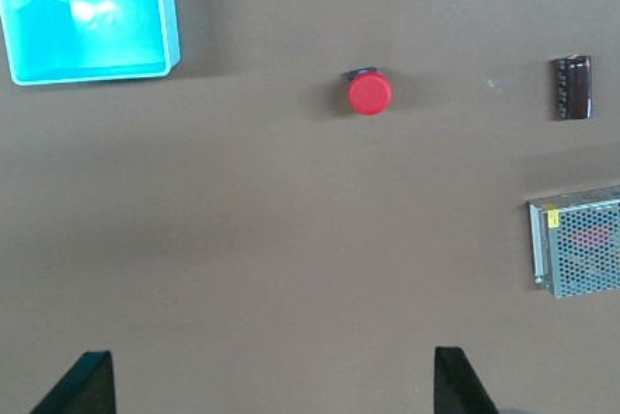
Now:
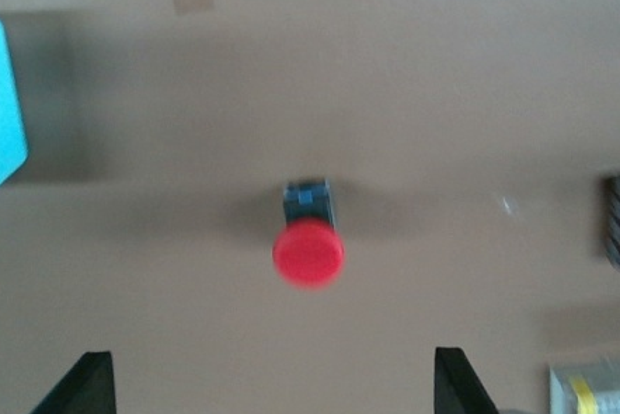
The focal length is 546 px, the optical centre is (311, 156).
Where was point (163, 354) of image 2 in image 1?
[263, 200]
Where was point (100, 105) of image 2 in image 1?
[229, 23]
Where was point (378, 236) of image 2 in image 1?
[407, 107]
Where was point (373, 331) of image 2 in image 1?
[407, 178]
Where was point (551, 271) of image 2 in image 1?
[524, 129]
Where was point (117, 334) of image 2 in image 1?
[232, 186]
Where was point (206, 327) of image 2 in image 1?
[293, 178]
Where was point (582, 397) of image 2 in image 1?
[550, 211]
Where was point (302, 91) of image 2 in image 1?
[357, 10]
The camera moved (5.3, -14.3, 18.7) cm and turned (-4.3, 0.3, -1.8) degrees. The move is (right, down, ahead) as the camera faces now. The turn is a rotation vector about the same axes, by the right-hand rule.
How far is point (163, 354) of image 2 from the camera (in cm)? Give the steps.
Same point in image 1: (263, 200)
Lens distortion: small
Without the rotation = (263, 200) rotated by (4.3, -0.3, 1.8) degrees = (260, 157)
Disparity in y = 157 - 354 = -197 px
Pixels from centre = 157 - 156 = 1 px
Depth = (focal length * move down - pixels from centre * move ahead) / disparity = (546 * (-14.3) - 1 * 18.7) / (-197) = (-7807.8 - 18.7) / (-197) = -7826.5 / (-197) = 39.7 cm
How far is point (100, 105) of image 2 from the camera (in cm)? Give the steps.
Same point in image 1: (229, 23)
Lens distortion: small
Without the rotation = (229, 23) rotated by (4.3, -0.3, 1.8) degrees = (229, -24)
Disparity in x = 229 - 100 = 129 px
Pixels from centre = 229 - 311 = -82 px
Depth = (focal length * move right - pixels from centre * move ahead) / disparity = (546 * 5.3 - (-82) * 18.7) / 129 = (2893.8 - (-1533.4)) / 129 = 4427.2 / 129 = 34.3 cm
